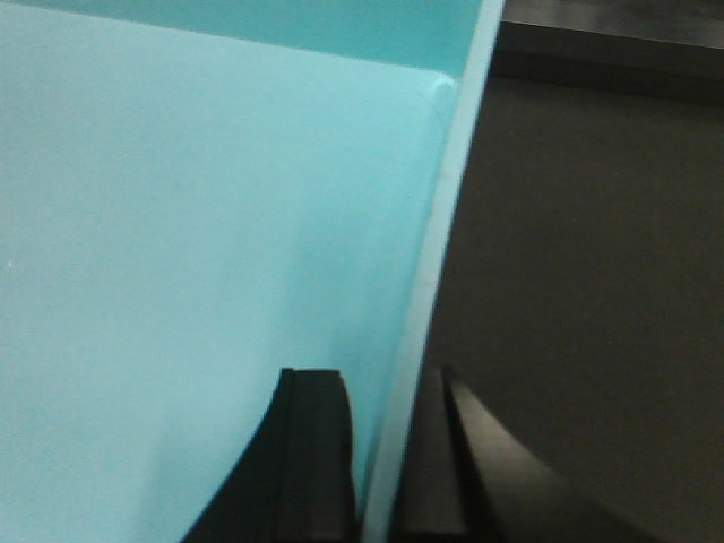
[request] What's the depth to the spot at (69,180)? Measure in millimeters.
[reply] Approx. 208 mm
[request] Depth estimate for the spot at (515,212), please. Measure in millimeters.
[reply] Approx. 621 mm
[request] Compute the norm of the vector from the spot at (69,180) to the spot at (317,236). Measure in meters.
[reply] Approx. 0.096 m
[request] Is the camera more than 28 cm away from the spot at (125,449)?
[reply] No
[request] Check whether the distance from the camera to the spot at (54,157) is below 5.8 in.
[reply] No
